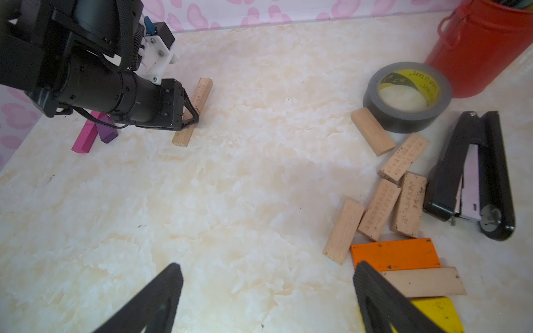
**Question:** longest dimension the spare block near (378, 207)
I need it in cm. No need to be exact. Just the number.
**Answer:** 8

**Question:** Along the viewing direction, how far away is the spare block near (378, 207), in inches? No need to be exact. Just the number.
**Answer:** 10

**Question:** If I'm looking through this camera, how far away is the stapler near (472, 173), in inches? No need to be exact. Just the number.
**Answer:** 9

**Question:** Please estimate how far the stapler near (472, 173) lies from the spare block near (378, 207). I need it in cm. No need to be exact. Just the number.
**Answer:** 11

